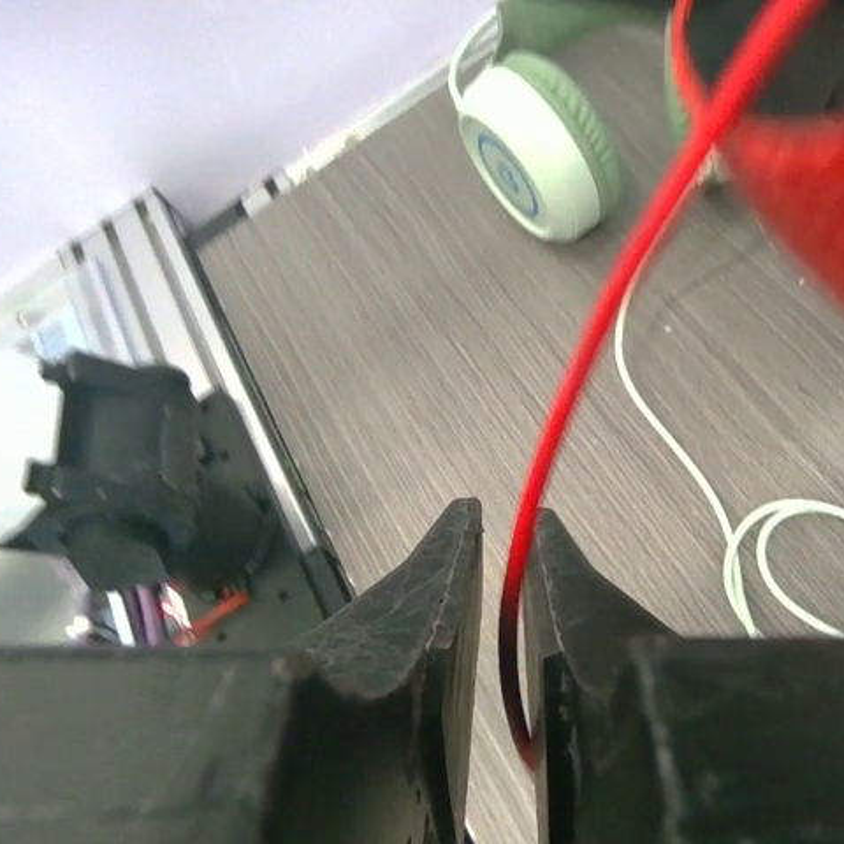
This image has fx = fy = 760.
How far do the fingertips need to slide left or right to match up with the headphones at (535, 136)?
Right 15 millimeters
How far is it, along the gripper's heading, from the fingertips to the headphones at (535, 136)?
270 millimeters
